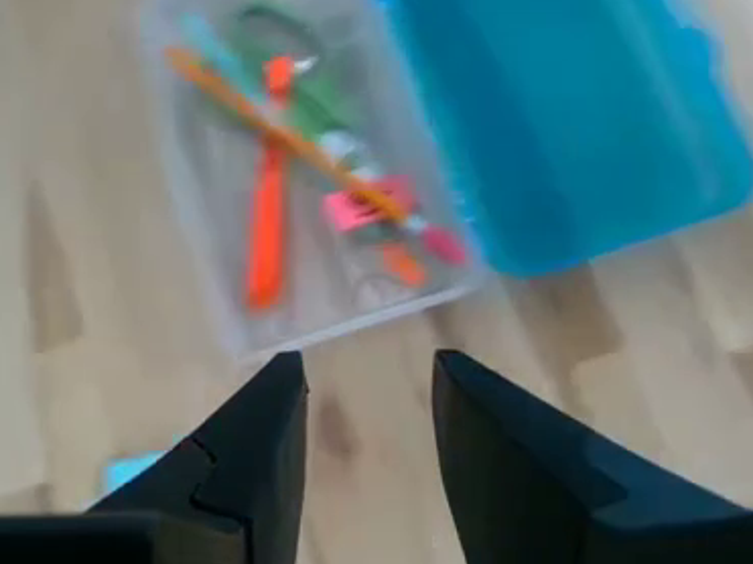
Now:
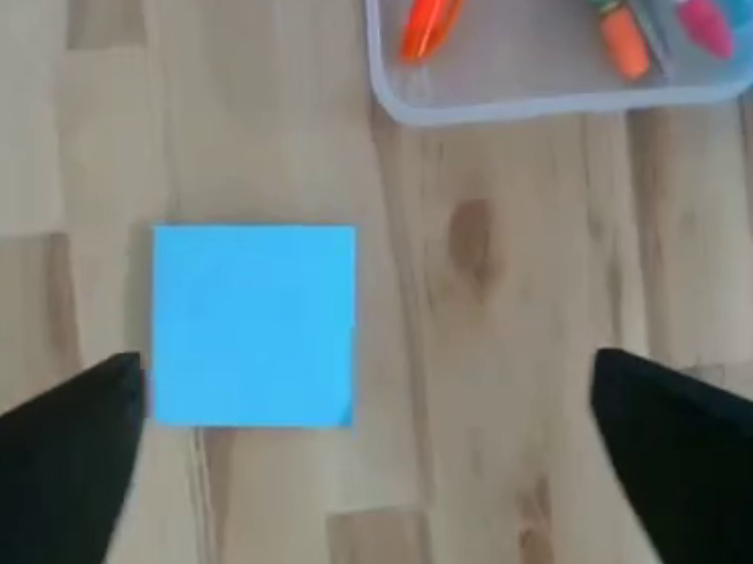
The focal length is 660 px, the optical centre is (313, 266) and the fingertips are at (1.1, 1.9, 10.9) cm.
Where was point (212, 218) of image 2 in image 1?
[145, 452]
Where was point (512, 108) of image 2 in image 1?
[337, 329]
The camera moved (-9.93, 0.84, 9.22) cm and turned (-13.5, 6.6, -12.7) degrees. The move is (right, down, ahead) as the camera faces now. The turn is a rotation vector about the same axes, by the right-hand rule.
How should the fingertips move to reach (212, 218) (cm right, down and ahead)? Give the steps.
Same point in image 1: (145, 452)
Lens distortion: small
With the camera's turn undone = (145, 452) rotated by (13.5, -6.6, 12.7) degrees = (48, 247)
Shift in x = 48 - 212 = -164 px
Pixels from centre = 48 - 313 = -265 px
Depth = (focal length * move right - pixels from centre * move ahead) / shift = (660 * (-9.93) - (-265) * 9.22) / (-164) = (-6553.8 - (-2443.3)) / (-164) = -4110.5 / (-164) = 25.1 cm
Right of the camera = (x - centre x) * depth / focal length = (212 - 313) * 25.1 / 660 = -3.8 cm
Down from the camera = (y - centre y) * depth / focal length = (218 - 266) * 25.1 / 660 = -1.8 cm
Offset = (right, down, depth) - fingertips = (-3.8, -1.8, 25.1) - (1.1, 1.9, 10.9) = (-4.9, -3.7, 14.2) cm
Between the fingers? no
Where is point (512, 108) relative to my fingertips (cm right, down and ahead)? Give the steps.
Same point in image 1: (337, 329)
Lens distortion: small
With the camera's turn undone = (337, 329) rotated by (13.5, -6.6, 12.7) degrees = (264, 169)
Shift in x = 264 - 512 = -248 px
Pixels from centre = 264 - 313 = -49 px
Depth = (focal length * move right - pixels from centre * move ahead) / shift = (660 * (-9.93) - (-49) * 9.22) / (-248) = (-6553.8 - (-451.78)) / (-248) = -6102.02 / (-248) = 24.6 cm
Right of the camera = (x - centre x) * depth / focal length = (512 - 313) * 24.6 / 660 = 7.4 cm
Down from the camera = (y - centre y) * depth / focal length = (108 - 266) * 24.6 / 660 = -5.9 cm
Offset = (right, down, depth) - fingertips = (7.4, -5.9, 24.6) - (1.1, 1.9, 10.9) = (6.3, -7.8, 13.7) cm
Between the fingers? no
